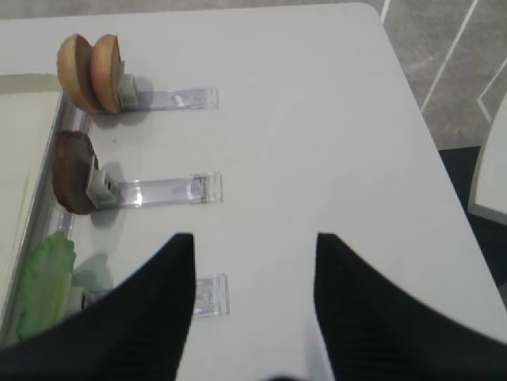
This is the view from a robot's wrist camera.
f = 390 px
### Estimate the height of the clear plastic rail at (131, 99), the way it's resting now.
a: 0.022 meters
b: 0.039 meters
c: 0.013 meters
b

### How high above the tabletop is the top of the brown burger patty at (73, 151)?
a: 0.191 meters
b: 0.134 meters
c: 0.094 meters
c

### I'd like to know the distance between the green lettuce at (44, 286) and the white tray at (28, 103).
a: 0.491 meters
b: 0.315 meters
b

